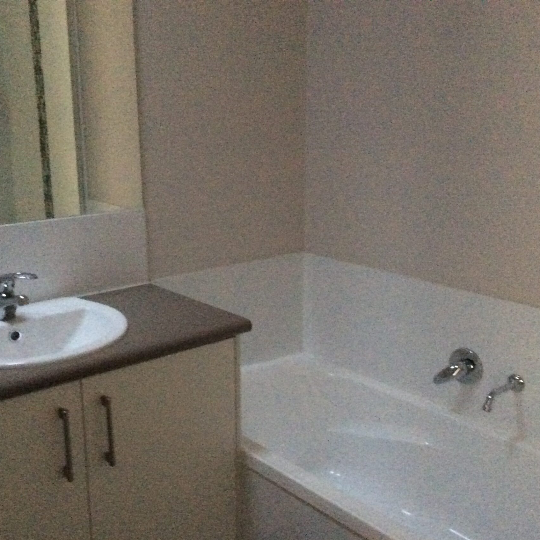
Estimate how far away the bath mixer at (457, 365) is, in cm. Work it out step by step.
Endpoints: (434, 375), (481, 375)
Real size: about 14.9 cm
Size in the image = 481 - 434 = 47 px
Focal length: about 780 px
Distance = focal length * real size / size in the image = 780 * 14.9 / 47 = 247.3 cm
